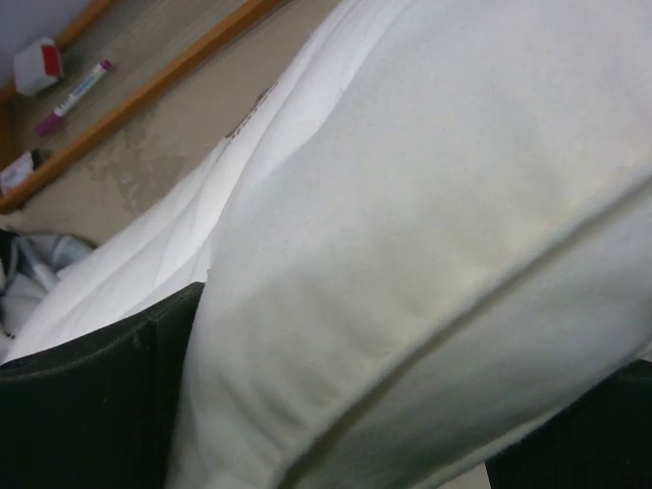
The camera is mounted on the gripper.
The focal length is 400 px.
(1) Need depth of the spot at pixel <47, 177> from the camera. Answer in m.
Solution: The depth is 0.494m.
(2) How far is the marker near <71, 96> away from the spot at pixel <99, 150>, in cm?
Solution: ~8.6cm
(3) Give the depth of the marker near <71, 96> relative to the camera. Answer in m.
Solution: Around 0.493m.
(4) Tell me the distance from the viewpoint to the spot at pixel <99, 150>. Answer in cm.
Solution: Looks like 47.7cm.
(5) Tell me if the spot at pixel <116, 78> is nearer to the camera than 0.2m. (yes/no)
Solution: no
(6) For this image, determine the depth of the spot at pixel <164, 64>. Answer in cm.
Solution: Depth: 44.5cm.
